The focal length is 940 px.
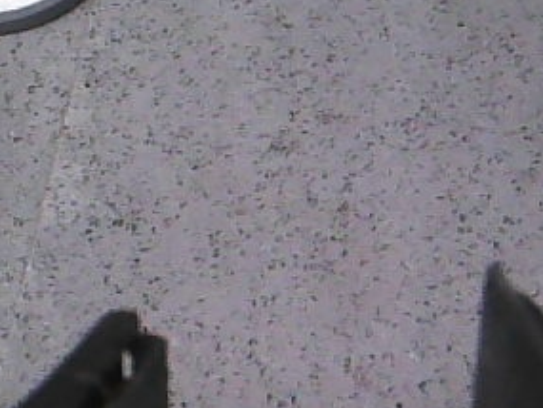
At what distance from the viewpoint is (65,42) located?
38.4 cm

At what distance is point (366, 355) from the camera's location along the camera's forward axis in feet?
0.993

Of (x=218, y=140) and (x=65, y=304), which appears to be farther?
(x=218, y=140)

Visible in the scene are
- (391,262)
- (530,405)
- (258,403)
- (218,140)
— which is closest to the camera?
(530,405)

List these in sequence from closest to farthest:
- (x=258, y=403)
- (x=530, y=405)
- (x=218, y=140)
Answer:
1. (x=530, y=405)
2. (x=258, y=403)
3. (x=218, y=140)

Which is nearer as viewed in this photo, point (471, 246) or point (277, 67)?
point (471, 246)

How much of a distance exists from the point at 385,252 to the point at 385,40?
0.312 ft

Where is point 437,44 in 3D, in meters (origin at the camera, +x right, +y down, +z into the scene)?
(0.066, -0.063, 0.367)

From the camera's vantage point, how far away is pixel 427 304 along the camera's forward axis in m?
0.310

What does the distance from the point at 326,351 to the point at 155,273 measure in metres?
0.065

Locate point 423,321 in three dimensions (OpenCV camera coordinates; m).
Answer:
(0.049, 0.038, 0.307)

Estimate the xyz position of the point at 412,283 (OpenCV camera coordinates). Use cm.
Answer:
(4.7, 2.6, 31.4)

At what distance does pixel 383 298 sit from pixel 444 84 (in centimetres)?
9.3

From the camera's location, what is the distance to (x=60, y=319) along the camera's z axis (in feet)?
1.045

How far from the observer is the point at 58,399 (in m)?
0.092

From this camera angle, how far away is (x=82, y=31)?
1.267ft

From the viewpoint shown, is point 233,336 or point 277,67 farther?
point 277,67

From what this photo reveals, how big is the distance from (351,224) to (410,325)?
0.138 feet

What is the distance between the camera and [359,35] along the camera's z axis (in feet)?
1.221

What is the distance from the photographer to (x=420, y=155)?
0.340m

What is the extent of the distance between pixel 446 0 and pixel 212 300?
15.9 centimetres

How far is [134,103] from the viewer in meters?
0.364

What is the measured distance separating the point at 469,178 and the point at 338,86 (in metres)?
0.063
